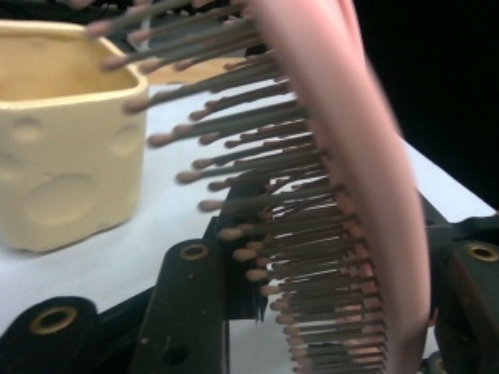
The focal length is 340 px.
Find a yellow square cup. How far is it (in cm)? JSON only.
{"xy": [52, 142], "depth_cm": 16.0}
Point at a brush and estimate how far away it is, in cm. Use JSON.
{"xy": [336, 246], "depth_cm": 7.6}
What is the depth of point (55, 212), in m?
0.19
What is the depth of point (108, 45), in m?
0.21
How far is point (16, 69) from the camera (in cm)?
20.0
